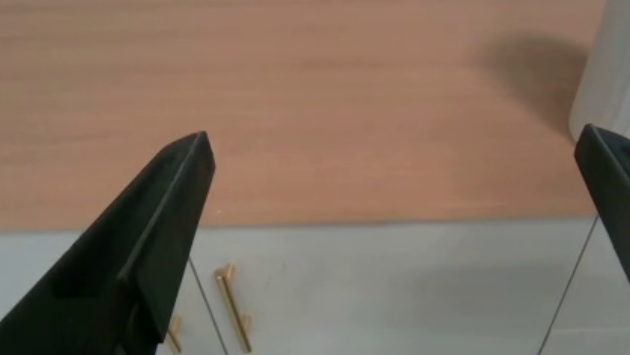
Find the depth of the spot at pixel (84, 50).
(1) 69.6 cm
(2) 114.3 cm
1
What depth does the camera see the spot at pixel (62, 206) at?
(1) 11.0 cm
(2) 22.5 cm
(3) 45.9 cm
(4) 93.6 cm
3
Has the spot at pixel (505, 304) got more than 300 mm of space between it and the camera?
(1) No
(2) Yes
2
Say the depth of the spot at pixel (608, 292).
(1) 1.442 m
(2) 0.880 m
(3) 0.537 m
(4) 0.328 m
3
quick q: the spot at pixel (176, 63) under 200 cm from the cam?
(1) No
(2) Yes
2
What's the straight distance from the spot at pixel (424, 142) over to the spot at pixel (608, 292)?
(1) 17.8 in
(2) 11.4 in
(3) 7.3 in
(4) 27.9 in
2
